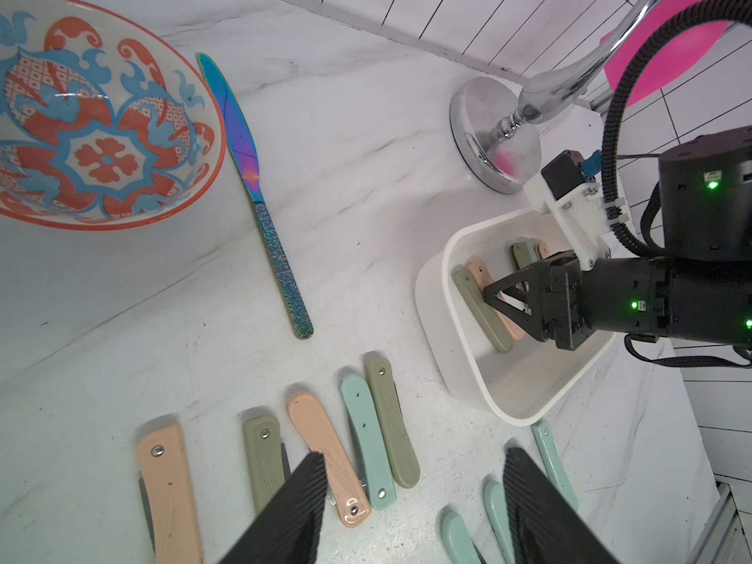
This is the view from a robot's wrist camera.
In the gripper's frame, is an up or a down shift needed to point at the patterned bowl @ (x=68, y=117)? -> up
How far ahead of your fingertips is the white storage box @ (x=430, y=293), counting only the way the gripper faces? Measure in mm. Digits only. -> 174
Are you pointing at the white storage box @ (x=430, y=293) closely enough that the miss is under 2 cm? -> No.
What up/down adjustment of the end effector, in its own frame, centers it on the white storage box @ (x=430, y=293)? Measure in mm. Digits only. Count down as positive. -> 41
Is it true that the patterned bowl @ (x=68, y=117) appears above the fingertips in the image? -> Yes.
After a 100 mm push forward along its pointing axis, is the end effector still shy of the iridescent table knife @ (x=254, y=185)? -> Yes.
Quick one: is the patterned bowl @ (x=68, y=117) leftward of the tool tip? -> Yes.
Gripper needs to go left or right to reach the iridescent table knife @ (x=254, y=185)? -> left
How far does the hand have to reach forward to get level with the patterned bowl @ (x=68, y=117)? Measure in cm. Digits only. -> 14.9
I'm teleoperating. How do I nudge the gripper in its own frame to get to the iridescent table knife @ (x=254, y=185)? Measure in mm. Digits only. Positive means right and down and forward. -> -117, -40, 191
